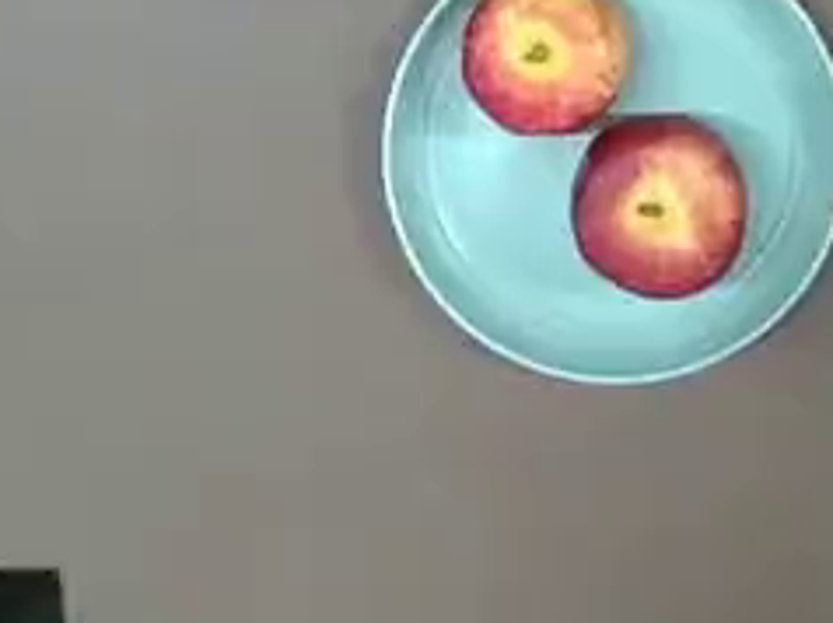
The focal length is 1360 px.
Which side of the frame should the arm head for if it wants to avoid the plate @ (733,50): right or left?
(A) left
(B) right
A
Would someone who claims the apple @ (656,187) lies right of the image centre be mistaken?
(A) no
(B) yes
A
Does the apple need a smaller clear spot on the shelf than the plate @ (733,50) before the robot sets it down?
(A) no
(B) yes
B
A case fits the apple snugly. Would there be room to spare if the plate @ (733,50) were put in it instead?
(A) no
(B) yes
A
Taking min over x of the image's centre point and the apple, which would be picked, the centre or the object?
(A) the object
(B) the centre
B
